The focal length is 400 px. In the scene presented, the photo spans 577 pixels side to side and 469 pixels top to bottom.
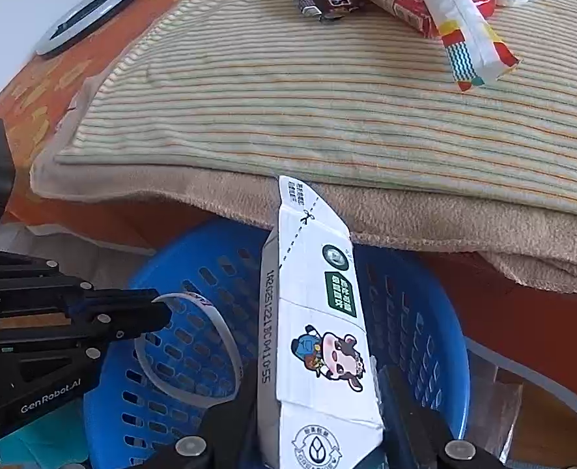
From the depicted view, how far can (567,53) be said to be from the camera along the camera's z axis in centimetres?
22.1

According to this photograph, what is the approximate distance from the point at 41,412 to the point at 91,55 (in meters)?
0.539

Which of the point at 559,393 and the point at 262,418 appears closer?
the point at 262,418

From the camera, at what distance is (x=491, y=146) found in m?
0.192

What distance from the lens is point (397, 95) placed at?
234 mm

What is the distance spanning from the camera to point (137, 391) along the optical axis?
0.929ft

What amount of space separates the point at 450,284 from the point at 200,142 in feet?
0.612

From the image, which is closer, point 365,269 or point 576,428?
point 365,269

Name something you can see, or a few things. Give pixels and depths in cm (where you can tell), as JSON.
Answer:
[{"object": "green-and-white milk carton", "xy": [316, 337], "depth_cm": 10.4}, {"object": "long white packet", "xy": [460, 17], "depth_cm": 21.6}, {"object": "basket", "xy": [434, 311], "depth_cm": 21.3}, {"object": "ring light", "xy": [82, 17]}, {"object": "striped blanket", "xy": [349, 102], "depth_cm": 24.0}]

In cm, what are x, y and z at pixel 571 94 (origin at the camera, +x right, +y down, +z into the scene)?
(17.6, -9.4, 19.6)

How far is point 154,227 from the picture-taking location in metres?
0.383

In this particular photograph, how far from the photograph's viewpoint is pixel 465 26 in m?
0.212

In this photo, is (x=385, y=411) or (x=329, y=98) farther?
(x=329, y=98)

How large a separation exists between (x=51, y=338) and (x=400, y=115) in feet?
0.714

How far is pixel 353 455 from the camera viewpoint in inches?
3.25

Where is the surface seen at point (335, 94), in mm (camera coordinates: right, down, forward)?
(29, -92, 249)

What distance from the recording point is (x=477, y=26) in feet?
0.691

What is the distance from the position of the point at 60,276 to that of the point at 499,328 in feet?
0.958
